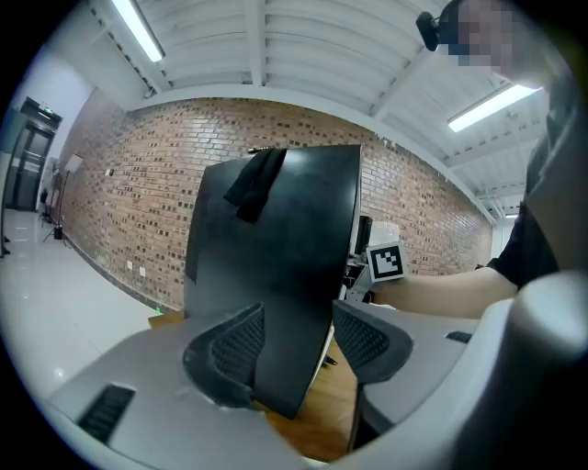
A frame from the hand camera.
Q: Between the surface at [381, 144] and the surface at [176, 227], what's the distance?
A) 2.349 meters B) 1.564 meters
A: A) 2.349 meters
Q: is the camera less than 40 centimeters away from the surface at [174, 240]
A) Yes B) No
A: B) No
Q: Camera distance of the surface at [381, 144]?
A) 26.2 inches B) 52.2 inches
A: B) 52.2 inches
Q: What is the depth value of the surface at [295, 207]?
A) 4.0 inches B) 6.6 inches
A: B) 6.6 inches
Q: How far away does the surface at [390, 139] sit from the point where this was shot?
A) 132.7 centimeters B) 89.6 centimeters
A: A) 132.7 centimeters
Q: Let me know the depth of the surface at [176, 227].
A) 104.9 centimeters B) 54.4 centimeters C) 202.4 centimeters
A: A) 104.9 centimeters
